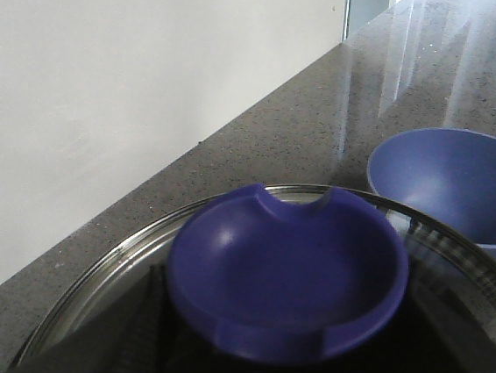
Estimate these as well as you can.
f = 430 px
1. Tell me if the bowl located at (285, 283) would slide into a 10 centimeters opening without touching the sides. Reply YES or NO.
YES
